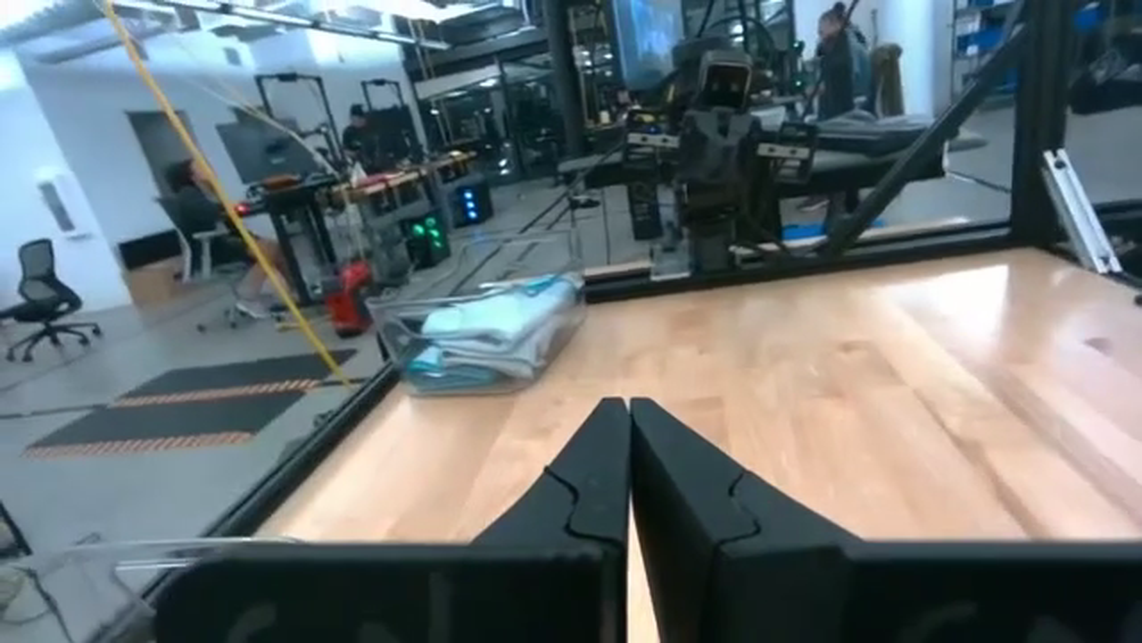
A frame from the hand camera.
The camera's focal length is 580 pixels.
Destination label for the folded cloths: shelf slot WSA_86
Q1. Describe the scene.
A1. A black gripper with two closed fingers hovers over a mostly empty light wooden table. A clear bin of folded blue and white cloths sits at the table's far left edge. Behind it is a busy workshop or lab with people, desks, chairs and robotic equipment.

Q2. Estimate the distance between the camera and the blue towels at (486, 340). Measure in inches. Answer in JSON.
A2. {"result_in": 22.5}

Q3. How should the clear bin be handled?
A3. Grip it by a rim and keep it level so the folded cloths stay inside.

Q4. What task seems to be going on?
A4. It looks like a robot cloth-handling task, perhaps folding or stacking, though nothing is being held right now.

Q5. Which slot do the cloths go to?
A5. The cloths go to shelf slot WSA_86.

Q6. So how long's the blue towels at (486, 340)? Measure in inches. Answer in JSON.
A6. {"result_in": 7.7}

